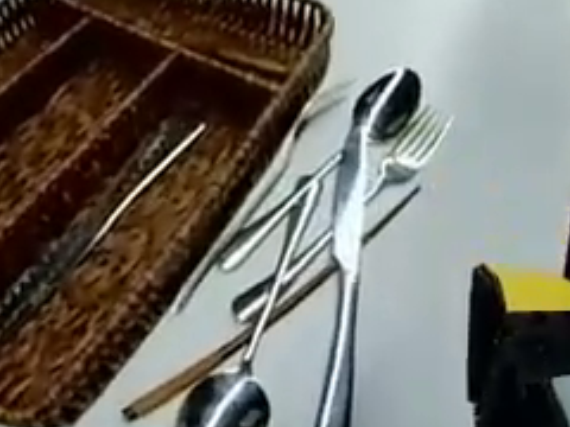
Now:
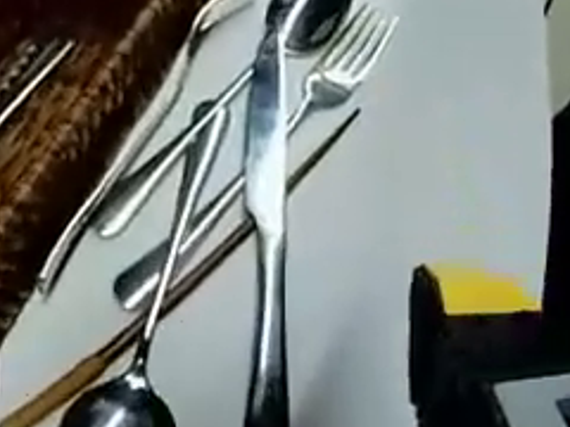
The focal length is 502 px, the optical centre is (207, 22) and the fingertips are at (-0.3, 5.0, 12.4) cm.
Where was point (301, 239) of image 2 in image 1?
[370, 279]
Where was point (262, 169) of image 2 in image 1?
[345, 226]
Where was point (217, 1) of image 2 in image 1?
[317, 98]
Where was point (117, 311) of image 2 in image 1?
[233, 323]
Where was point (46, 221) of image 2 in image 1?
[190, 256]
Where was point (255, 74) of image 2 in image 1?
[343, 158]
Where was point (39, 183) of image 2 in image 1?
[194, 225]
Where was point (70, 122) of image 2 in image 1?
[213, 186]
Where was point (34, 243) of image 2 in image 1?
[180, 271]
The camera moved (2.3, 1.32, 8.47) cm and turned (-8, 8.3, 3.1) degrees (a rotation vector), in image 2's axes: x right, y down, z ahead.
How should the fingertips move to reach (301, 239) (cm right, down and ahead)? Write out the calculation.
Same point in image 1: (370, 279)
Lens distortion: too large to triangulate
Estimated depth ~ 20.6 cm
Right of the camera ~ 4.2 cm
Down from the camera ~ 9.7 cm
From the fingertips = (right, down, depth) - fingertips = (4.2, 9.7, 20.6) - (-0.3, 5.0, 12.4) = (4.5, 4.7, 8.2) cm
Is that point where the fingertips would close? no
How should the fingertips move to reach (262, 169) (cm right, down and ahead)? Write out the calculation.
Same point in image 1: (345, 226)
Lens distortion: too large to triangulate
Estimated depth ~ 22.7 cm
Right of the camera ~ 2.6 cm
Down from the camera ~ 6.9 cm
From the fingertips = (right, down, depth) - fingertips = (2.6, 6.9, 22.7) - (-0.3, 5.0, 12.4) = (2.9, 1.9, 10.3) cm
Is that point where the fingertips would close? no
